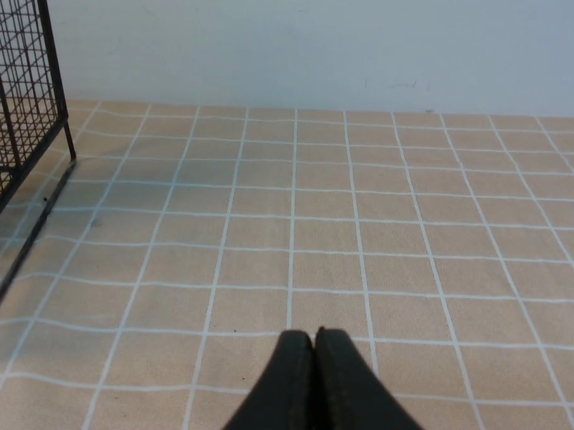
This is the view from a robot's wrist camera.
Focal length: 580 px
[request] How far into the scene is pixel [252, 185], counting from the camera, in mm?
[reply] Roughly 457 mm
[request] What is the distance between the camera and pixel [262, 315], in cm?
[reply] Roughly 34.3 cm
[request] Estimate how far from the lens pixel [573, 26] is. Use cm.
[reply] Roughly 51.3 cm
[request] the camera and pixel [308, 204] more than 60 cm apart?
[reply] No
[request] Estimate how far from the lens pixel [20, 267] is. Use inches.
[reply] Roughly 14.7 in
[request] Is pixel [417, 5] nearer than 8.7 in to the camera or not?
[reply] No
